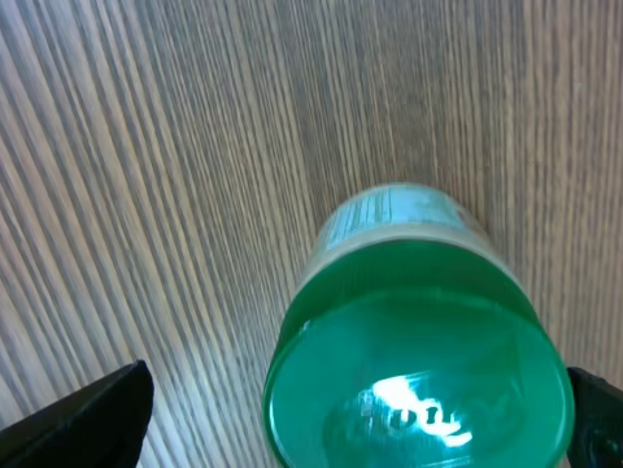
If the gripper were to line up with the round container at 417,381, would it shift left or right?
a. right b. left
a
